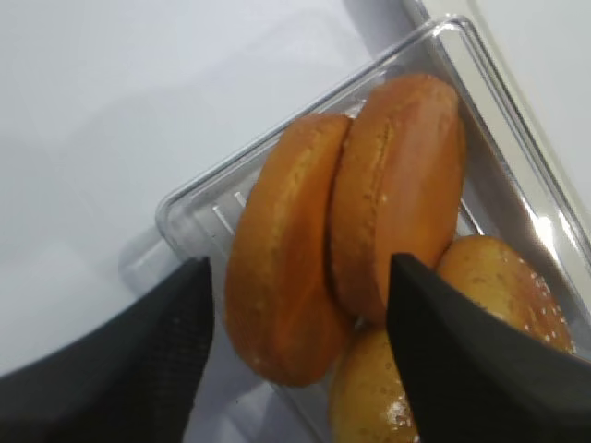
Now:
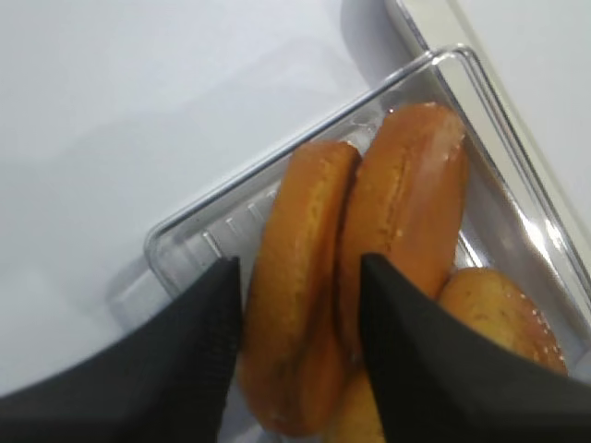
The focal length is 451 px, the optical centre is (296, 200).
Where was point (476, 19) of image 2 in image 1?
out of view
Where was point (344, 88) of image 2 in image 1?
[346, 61]
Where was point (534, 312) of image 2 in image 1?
[532, 276]
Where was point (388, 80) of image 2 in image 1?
[389, 53]
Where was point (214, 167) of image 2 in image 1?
[220, 141]
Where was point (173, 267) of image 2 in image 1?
[183, 236]
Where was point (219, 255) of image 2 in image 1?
[226, 225]
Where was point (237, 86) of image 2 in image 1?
[241, 61]
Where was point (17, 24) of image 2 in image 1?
out of view
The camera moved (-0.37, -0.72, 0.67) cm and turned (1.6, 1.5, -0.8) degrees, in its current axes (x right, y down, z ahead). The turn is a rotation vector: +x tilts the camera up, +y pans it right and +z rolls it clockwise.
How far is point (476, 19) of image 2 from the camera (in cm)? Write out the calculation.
Same point in image 1: out of view, so can't triangulate
Depth ~ 21.4 cm
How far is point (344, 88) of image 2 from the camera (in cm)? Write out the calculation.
Same point in image 1: (346, 61)
Lens distortion: small
Without the rotation = (346, 61) rotated by (-1.6, -1.5, 0.8) degrees = (336, 76)
Parallax in y = 76 - 88 = -12 px
Pixels from centre = 76 - 200 = -124 px
Depth = (focal length * move down - pixels from centre * move ahead) / parallax = (451 * (-0.72) - (-124) * 0.67) / (-12) = (-324.72 - (-83.08)) / (-12) = -241.64 / (-12) = 20.1 cm
